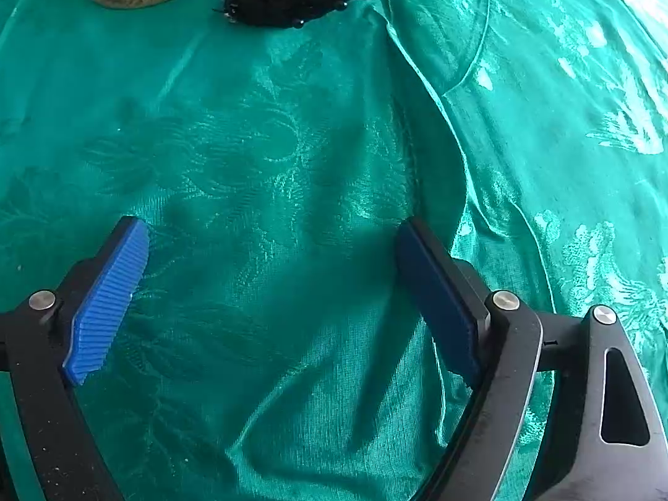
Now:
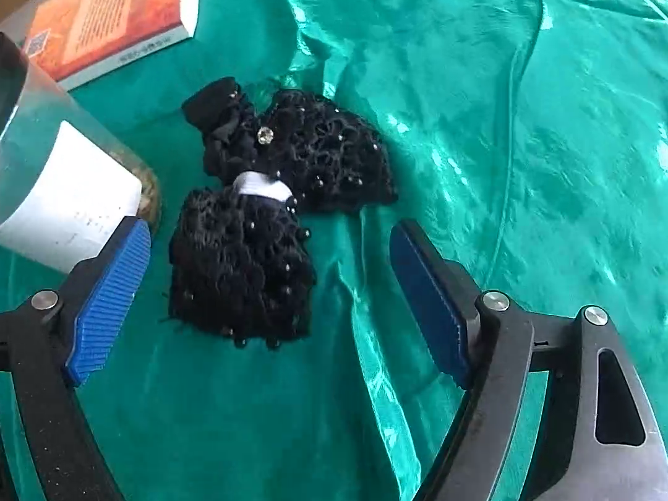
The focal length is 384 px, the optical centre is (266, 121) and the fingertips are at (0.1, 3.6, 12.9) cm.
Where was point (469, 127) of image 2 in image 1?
out of view
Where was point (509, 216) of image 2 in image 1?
[492, 15]
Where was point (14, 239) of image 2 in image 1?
out of view
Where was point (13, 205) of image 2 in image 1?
out of view
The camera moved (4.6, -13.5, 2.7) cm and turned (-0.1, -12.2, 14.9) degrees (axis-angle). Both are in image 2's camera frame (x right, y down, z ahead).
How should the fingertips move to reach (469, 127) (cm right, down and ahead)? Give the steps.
Same point in image 1: out of view, so can't triangulate
Estimated depth ≈ 15.8 cm
Right of the camera ≈ 9.3 cm
Down from the camera ≈ 0.3 cm
Offset = (right, down, depth) - fingertips = (9.3, 0.3, 15.8) - (0.1, 3.6, 12.9) = (9.2, -3.3, 2.9) cm
Is that point where the fingertips would close? no
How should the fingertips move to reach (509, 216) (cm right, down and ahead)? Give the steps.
Same point in image 1: (492, 15)
Lens distortion: too large to triangulate
Estimated depth ≈ 12.9 cm
Right of the camera ≈ 9.9 cm
Down from the camera ≈ 3.8 cm
Offset = (right, down, depth) - fingertips = (9.9, 3.8, 12.9) - (0.1, 3.6, 12.9) = (9.8, 0.2, 0.0) cm
Is that point where the fingertips would close? no
